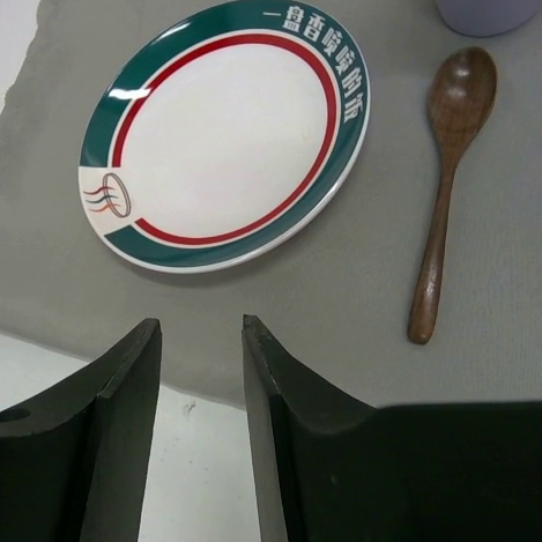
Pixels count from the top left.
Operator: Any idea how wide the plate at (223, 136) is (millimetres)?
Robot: 196
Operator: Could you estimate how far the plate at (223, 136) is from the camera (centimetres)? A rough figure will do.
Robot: 31
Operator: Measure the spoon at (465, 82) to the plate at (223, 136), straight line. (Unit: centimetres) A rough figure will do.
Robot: 14
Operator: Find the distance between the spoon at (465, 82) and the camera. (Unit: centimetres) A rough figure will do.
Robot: 24
